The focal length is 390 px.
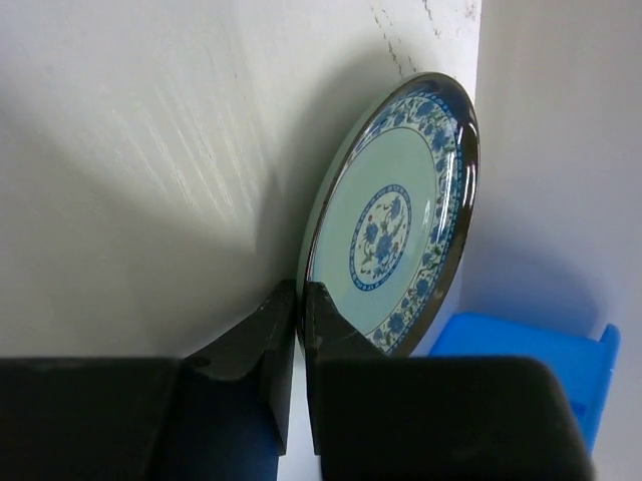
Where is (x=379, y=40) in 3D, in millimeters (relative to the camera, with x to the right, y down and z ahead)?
(22, -80, 151)

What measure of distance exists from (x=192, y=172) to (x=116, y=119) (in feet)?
0.07

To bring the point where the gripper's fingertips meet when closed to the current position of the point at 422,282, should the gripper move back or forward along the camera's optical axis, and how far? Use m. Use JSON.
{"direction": "forward", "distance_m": 0.080}

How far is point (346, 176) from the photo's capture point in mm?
149

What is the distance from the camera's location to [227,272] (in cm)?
12.3

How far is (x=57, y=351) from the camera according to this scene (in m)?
0.09

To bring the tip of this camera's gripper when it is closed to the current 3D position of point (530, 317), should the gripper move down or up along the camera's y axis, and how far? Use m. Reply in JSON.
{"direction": "down", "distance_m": 0.054}

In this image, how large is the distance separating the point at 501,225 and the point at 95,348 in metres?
0.32

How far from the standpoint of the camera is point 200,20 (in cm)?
9.2

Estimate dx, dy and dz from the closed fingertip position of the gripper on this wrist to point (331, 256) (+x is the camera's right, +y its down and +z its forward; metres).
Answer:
(0.009, -0.012, 0.008)

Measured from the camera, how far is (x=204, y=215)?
0.361 ft

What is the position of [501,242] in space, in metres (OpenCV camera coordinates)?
(0.158, -0.004, 0.348)

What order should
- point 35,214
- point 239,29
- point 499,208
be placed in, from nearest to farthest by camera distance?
1. point 35,214
2. point 239,29
3. point 499,208

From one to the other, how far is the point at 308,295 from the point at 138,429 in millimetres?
95

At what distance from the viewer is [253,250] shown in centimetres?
12.9

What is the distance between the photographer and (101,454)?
1.14 inches

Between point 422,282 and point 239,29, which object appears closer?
point 239,29

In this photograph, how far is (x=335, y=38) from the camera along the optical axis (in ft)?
0.43

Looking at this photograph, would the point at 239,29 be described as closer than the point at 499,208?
Yes

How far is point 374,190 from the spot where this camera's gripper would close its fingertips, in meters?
0.05

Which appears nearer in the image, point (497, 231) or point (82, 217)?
point (82, 217)

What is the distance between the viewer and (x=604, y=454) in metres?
0.46

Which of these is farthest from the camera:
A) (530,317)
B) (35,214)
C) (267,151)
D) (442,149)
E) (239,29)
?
(530,317)

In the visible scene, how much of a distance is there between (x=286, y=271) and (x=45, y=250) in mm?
78

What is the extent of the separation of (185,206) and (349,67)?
8.0 cm

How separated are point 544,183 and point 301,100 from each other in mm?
243

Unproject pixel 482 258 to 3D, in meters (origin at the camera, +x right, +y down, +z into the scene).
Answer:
(0.149, 0.011, 0.367)
